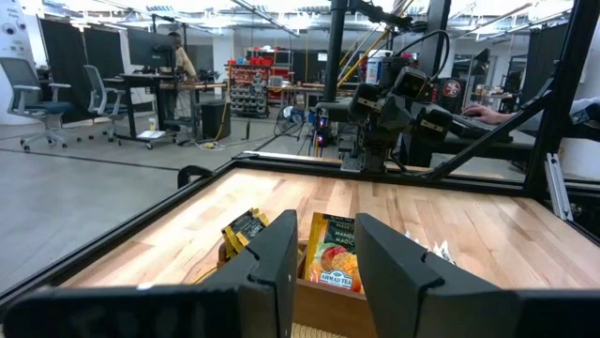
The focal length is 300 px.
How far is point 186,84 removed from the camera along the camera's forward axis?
3677 millimetres

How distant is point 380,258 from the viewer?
0.083m

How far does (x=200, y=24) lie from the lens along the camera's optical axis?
14.841ft

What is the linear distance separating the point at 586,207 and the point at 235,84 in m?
4.237

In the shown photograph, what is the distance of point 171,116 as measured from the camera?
12.640 ft

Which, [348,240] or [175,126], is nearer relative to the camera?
[348,240]

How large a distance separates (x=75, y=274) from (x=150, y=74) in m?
3.775

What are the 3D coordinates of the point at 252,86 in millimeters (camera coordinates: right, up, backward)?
(-713, 1214, -4319)

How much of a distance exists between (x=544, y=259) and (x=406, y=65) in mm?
409

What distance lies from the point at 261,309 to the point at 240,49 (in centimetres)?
511.1

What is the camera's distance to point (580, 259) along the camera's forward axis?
0.441m

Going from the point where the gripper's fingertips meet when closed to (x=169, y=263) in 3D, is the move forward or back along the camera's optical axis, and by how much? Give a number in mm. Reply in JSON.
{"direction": "forward", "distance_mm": 300}

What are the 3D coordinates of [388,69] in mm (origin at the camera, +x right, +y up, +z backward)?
(173, 206, -611)

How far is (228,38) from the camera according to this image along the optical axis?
4.626 meters

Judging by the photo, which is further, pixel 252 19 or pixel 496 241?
pixel 252 19

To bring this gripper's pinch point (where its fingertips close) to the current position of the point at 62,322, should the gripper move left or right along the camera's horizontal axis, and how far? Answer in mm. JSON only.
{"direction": "left", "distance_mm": 39}

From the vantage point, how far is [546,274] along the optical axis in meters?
0.407

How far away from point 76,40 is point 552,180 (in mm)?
4610

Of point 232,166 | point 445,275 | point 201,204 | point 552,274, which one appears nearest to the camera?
point 445,275

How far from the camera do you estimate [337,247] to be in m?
0.353

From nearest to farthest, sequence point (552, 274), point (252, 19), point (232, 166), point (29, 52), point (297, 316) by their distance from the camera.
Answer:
1. point (297, 316)
2. point (552, 274)
3. point (232, 166)
4. point (29, 52)
5. point (252, 19)

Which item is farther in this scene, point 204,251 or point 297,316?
point 204,251

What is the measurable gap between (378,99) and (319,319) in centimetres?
40.6

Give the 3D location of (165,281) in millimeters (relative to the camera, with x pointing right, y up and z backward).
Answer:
(-169, -134, -372)

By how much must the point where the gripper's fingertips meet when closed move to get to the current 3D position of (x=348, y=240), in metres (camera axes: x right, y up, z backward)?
(0.044, -0.063, -0.254)

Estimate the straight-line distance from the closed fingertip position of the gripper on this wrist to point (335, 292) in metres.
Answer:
0.207

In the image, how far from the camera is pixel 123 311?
1.39 inches
